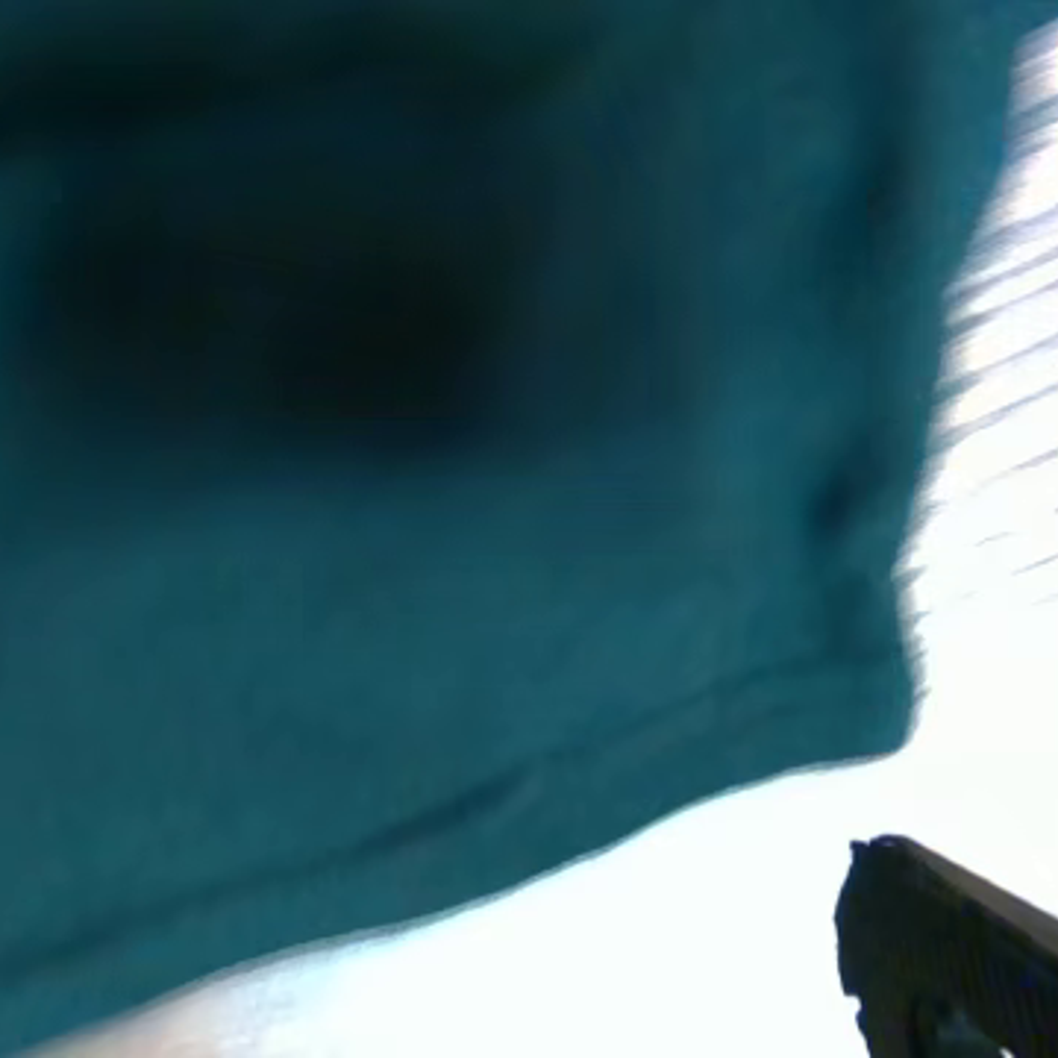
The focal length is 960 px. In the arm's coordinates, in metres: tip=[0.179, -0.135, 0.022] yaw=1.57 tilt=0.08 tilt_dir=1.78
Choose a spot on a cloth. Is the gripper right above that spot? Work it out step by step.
Cloth: at (192, 415)
Going straight down, the gripper lands at: (372, 680)
Gap right in the picture: about -0.020 m
Gap up in the picture: about 0.037 m
Picture right, in the arm's axes = (cos(yaw), sin(yaw)) = (cos(1.57), sin(1.57)) = (0.001, 1.000)
Picture up, in the arm's axes = (-sin(yaw), cos(yaw)) = (-1.000, 0.001)
Move = gap right * picture right + gap up * picture up = -0.020 * (0.001, 1.000) + 0.037 * (-1.000, 0.001) = (-0.037, -0.020) m
Goal = tip + move = (0.179, -0.135) + (-0.037, -0.020) = (0.142, -0.155) m
Distance to move = sqrt((-0.037)^2 + (-0.020)^2) = 0.042 m
Lined up (within 0.02 m)? 0.042 >= 0.02, so no
